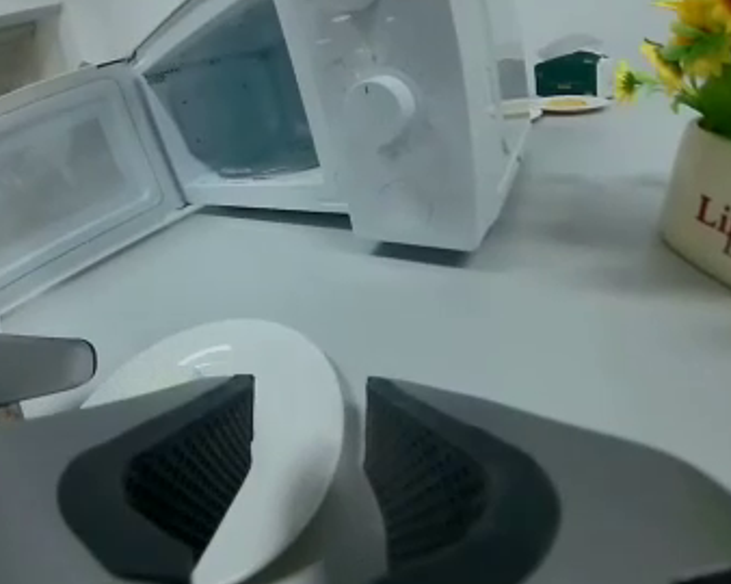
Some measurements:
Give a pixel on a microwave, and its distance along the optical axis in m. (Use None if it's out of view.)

[362, 55], 0.153 m

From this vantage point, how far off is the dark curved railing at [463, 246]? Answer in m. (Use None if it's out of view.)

None

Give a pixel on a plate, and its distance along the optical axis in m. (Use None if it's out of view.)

[187, 364], 0.182 m

